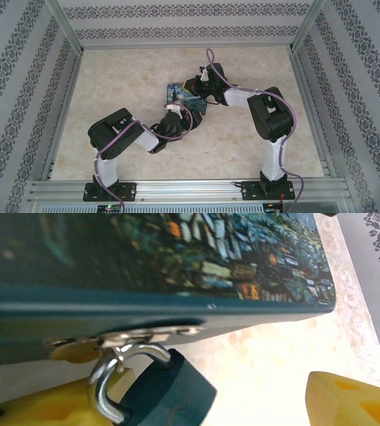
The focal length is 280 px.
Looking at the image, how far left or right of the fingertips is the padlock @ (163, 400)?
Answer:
Left by 0.015 m
